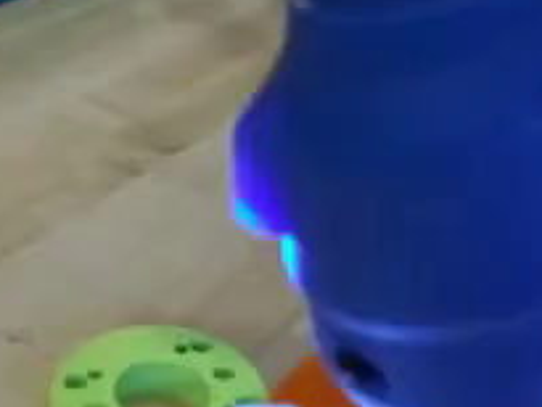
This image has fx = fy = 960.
Ranking the spot at pixel (183,104) and the spot at pixel (323,3) by distance from the camera, which comes out farther?

the spot at pixel (183,104)

Depth comparison between the spot at pixel (350,334) and the spot at pixel (241,315): which is farther?

the spot at pixel (241,315)

Need to know if the spot at pixel (413,371) is further from the camera than the spot at pixel (19,109).

no

Would the spot at pixel (157,220) be more than 800 mm from the camera in this shot?

no

How far is the spot at pixel (157,220) located from the spot at pixel (350,334)? [mm]

around 403 mm

Now find how far the spot at pixel (183,104) is from the spot at pixel (323,3). [mm]

around 547 mm

